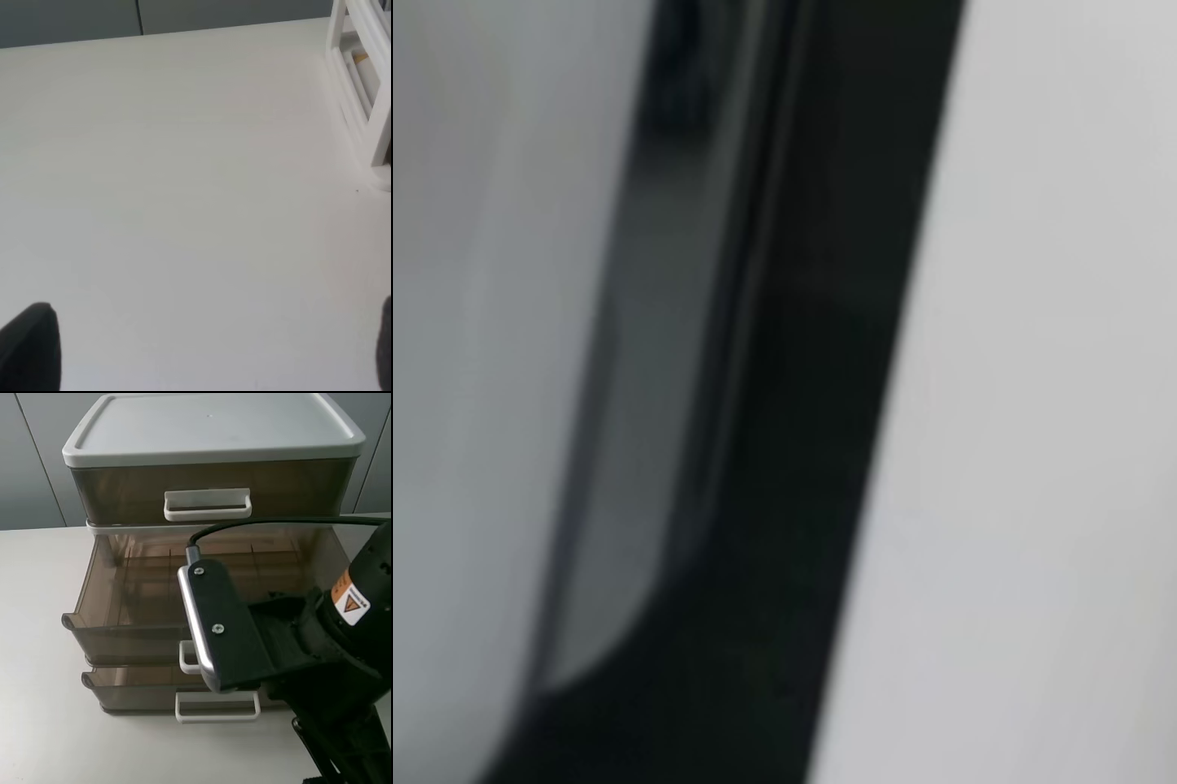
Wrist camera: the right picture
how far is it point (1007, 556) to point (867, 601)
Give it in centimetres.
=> Just about 2.3 centimetres.
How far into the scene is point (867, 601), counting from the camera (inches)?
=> About 11.5 inches from the camera.
